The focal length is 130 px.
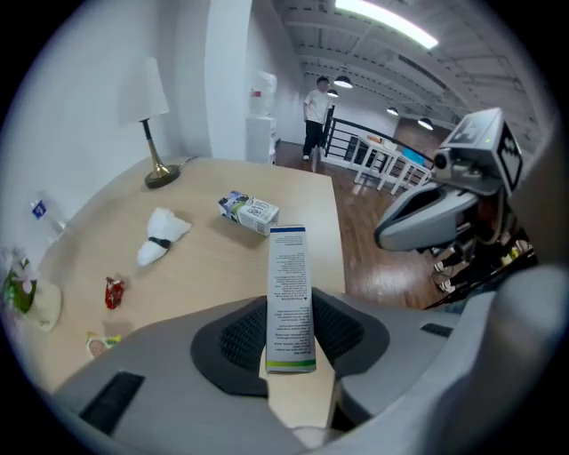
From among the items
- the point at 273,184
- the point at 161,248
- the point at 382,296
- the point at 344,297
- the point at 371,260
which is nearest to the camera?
the point at 344,297

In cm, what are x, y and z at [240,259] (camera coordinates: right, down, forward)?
(-7.4, 5.8, 21.5)

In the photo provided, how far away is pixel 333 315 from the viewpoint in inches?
2.89

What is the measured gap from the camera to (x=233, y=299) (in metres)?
0.171

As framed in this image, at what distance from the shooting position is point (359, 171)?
7.254 ft

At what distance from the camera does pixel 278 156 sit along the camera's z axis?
108.24 inches

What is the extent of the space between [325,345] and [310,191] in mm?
362

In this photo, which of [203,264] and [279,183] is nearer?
[203,264]

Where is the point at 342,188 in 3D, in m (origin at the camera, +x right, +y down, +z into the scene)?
(0.954, -0.604, 2.064)

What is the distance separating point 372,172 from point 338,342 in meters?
3.549

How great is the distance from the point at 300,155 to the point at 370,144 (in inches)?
65.73

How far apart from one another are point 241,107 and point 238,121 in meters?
0.137

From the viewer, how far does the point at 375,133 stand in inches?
90.17

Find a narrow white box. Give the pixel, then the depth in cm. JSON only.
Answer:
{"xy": [289, 292], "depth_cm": 9.6}

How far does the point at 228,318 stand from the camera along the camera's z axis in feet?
0.212

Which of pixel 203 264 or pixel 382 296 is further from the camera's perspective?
pixel 382 296

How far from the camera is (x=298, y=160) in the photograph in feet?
8.937

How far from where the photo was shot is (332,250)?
0.251m
